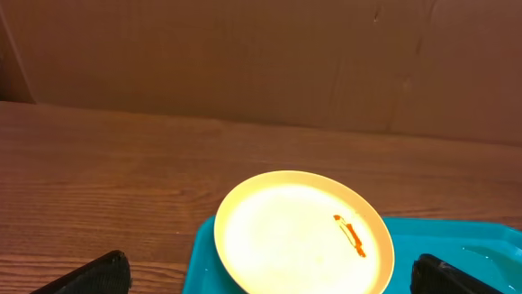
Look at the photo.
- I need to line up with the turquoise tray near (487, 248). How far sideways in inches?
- 10.4 in to the right.
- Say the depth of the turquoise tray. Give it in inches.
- 13.9 in.
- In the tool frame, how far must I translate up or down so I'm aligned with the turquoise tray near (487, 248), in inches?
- 6.9 in down.
